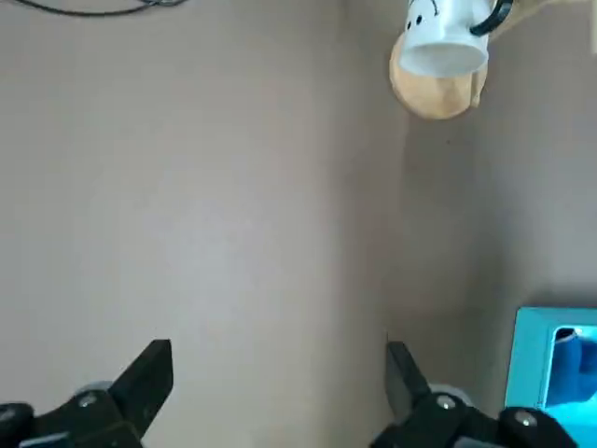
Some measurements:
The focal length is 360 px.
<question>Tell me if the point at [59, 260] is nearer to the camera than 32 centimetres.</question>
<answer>No.</answer>
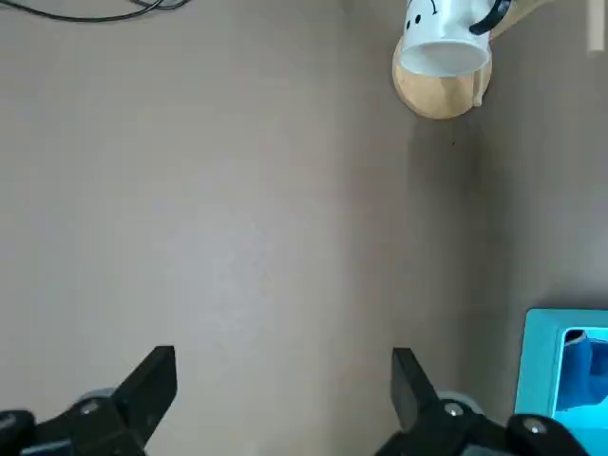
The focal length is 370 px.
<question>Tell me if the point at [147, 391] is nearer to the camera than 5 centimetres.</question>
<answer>No.</answer>
